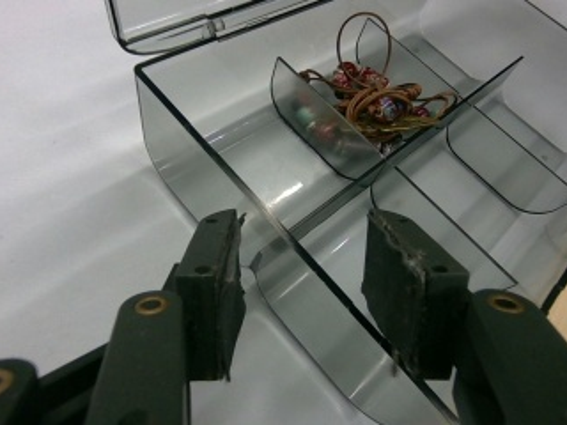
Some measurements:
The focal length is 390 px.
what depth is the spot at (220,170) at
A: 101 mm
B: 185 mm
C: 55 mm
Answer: A
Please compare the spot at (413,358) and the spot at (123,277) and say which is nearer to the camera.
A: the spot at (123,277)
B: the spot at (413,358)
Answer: B
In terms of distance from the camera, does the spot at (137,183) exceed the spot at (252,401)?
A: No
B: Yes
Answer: B
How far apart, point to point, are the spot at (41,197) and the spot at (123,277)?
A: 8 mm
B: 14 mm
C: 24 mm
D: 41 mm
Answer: D
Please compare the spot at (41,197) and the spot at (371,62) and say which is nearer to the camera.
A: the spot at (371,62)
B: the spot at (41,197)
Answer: B
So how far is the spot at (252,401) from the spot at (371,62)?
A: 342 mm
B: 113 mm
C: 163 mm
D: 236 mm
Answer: C
